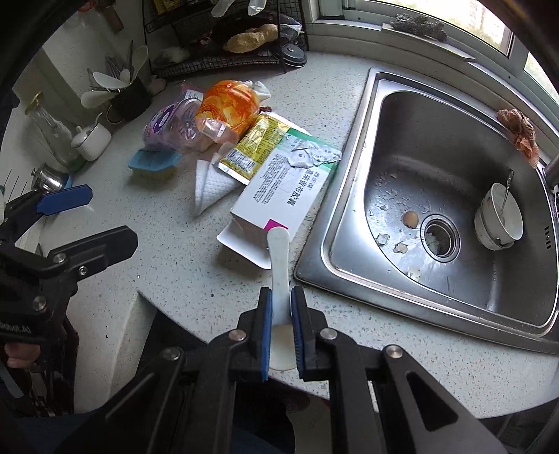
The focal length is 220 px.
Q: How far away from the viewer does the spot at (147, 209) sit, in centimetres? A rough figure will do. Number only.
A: 24
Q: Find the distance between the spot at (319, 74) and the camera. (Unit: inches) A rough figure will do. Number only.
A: 11
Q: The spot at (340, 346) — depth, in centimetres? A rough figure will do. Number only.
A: 7
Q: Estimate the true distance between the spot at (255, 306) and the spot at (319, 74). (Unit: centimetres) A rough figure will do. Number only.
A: 37
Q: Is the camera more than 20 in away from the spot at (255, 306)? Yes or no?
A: no
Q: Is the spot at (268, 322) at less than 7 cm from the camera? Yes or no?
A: no
